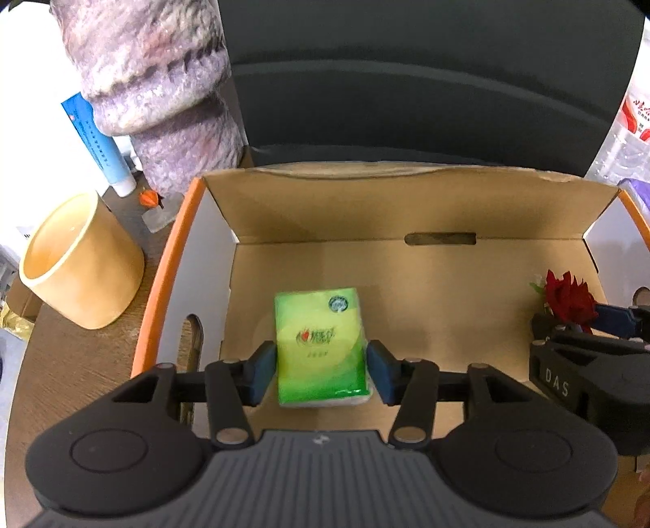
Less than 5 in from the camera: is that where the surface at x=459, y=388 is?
yes
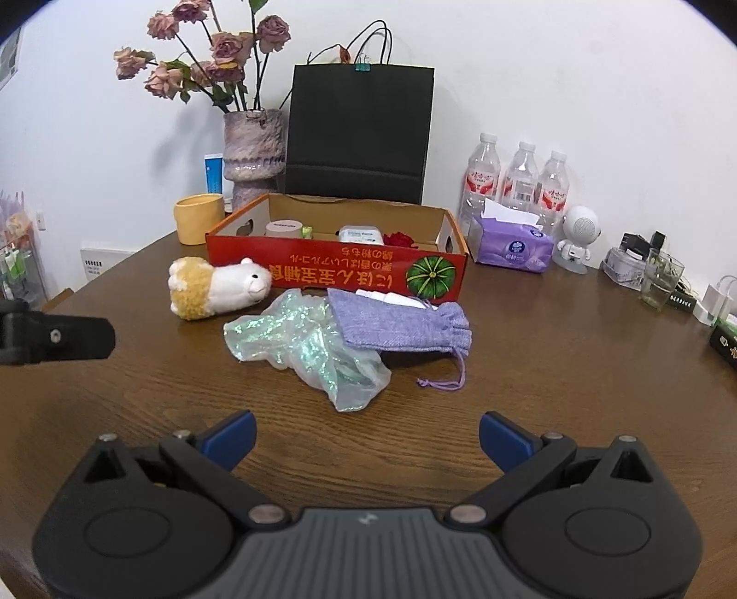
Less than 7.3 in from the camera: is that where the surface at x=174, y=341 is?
no
